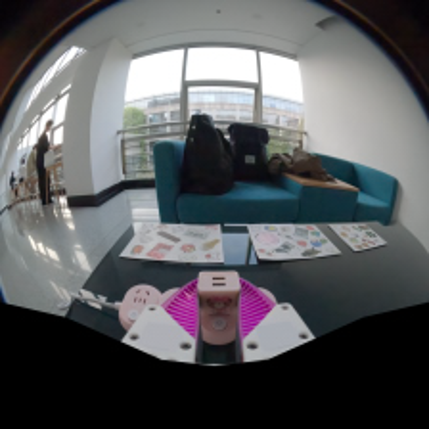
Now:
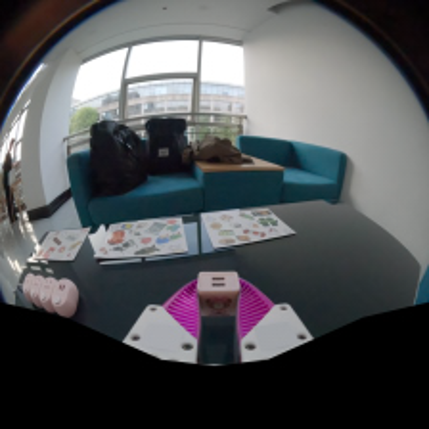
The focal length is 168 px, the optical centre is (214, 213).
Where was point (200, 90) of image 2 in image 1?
[262, 102]
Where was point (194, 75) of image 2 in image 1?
[255, 86]
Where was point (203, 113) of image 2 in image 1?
[270, 126]
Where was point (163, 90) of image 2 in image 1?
[226, 98]
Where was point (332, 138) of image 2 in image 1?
[386, 164]
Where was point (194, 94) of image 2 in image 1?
[256, 106]
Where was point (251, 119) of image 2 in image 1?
[311, 136]
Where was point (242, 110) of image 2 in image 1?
[302, 125]
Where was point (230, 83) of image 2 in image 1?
[290, 97]
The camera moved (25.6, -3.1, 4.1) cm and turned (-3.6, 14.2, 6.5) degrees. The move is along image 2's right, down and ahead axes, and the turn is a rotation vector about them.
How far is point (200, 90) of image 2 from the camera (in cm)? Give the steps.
Same point in image 1: (262, 102)
Lens distortion: too large to triangulate
Estimated depth ≈ 218.4 cm
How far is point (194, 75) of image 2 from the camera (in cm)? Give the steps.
Same point in image 1: (255, 86)
Lens distortion: too large to triangulate
Estimated depth ≈ 203.9 cm
